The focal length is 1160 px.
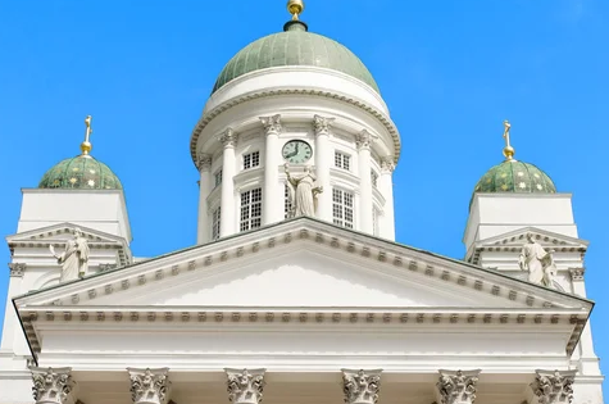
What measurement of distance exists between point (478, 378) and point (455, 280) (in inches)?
105

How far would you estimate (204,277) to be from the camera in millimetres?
30981

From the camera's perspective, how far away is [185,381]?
30.4m

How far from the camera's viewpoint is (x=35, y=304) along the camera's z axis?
98.8 ft

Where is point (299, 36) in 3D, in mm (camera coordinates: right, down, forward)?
(-220, -7090, 49766)

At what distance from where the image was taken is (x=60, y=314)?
30.1m

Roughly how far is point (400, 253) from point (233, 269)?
4490 mm

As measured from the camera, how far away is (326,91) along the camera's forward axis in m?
46.5

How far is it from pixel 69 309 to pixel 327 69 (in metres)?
20.6

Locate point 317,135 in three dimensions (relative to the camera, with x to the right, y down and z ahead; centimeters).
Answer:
(50, -262, 4560)

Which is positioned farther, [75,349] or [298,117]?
[298,117]

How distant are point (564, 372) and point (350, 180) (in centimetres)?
1745

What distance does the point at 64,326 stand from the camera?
30.2m

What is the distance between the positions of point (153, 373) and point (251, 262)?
4.02 m

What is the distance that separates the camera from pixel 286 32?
50.5 m

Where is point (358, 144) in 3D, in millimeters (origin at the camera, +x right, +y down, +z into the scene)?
(2175, -2330, 46879)

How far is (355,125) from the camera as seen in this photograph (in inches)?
1849

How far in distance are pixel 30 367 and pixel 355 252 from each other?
29.7 feet

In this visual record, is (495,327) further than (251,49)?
No

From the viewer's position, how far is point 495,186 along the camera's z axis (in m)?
45.3

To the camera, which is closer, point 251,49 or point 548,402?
point 548,402
